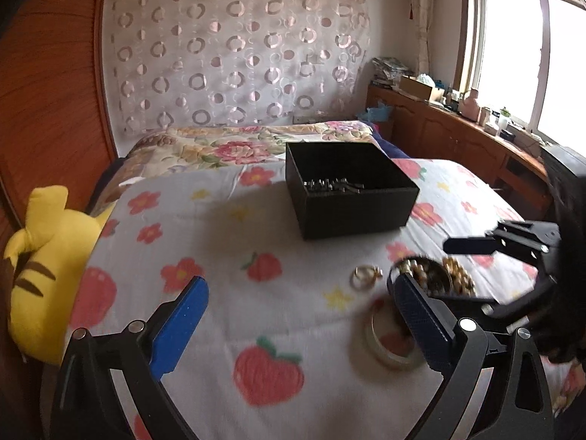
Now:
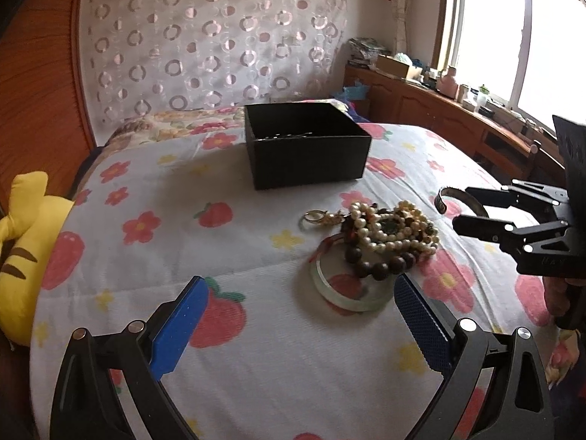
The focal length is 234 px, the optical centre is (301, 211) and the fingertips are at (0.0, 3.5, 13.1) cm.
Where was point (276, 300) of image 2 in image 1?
[332, 361]
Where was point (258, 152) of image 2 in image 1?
[309, 207]
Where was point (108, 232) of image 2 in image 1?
[143, 275]
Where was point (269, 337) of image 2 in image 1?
[326, 397]
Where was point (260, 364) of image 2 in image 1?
[318, 421]
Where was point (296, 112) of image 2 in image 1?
[340, 154]
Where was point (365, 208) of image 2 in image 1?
[415, 268]
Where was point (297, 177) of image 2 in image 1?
[345, 229]
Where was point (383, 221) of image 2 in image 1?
[429, 280]
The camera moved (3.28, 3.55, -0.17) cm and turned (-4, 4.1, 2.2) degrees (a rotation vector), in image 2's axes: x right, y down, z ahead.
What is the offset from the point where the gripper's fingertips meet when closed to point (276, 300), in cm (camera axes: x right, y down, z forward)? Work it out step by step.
Same point in image 1: (332, 361)
Lens distortion: too large to triangulate
Depth by eye ~ 15.2 cm
Right of the camera ~ -1.7 cm
Down from the camera ~ 6.1 cm
Offset = (right, down, depth) - fingertips = (-1.7, 6.1, 15.2) - (0.0, 3.5, 13.1) = (-1.7, 2.6, 2.1) cm
Between the fingers? no
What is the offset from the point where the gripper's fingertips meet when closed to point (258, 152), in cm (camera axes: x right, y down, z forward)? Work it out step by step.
Same point in image 1: (309, 207)
Lens distortion: small
Without the rotation = (309, 207) rotated by (4, -4.1, -2.2) degrees = (292, 191)
Shift in y = 191 - 152 = 39 px
Pixels from centre = 191 - 211 = -20 px
Depth = (focal length * move down - pixels from centre * move ahead) / shift = (234 * 3.55 - (-20) * (-0.17)) / 39 = (830.7 - 3.4) / 39 = 827.3 / 39 = 21.2 cm
Right of the camera ~ -4.1 cm
Down from the camera ~ -5.5 cm
Offset = (right, down, depth) - fingertips = (-4.1, -5.5, 21.2) - (0.0, 3.5, 13.1) = (-4.1, -9.0, 8.1) cm
Between the fingers? no
